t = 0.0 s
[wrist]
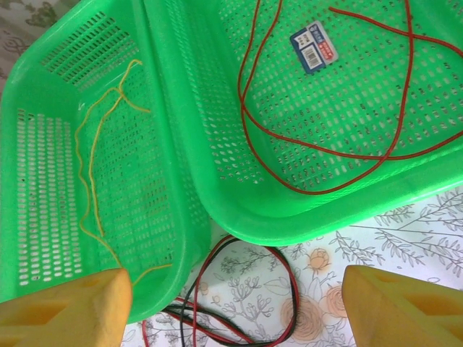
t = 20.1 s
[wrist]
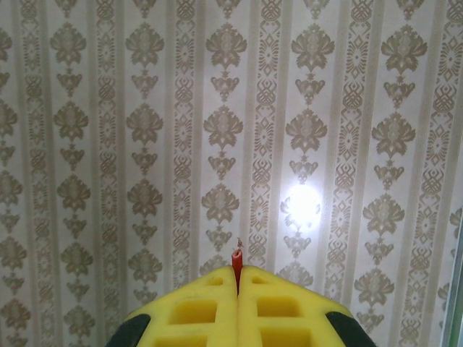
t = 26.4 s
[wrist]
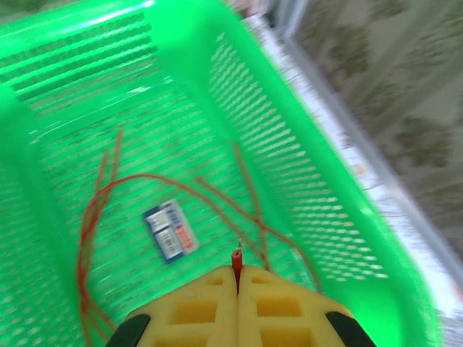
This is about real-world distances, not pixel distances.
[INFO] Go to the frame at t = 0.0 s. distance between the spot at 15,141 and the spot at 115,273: 39.8 cm.
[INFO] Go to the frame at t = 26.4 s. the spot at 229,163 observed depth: 30.0 cm.
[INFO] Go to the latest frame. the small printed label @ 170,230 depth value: 27.0 cm.
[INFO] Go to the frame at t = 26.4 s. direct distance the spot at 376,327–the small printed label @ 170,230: 18.9 cm.
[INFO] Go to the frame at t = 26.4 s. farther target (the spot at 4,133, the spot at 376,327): The spot at 4,133.
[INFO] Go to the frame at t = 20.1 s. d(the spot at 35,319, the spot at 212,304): 70.8 cm.
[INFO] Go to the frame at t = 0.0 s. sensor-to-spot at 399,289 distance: 7.2 cm.
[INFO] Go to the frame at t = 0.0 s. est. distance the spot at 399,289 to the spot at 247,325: 24.2 cm.
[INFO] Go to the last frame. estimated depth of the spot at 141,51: 28.2 cm.
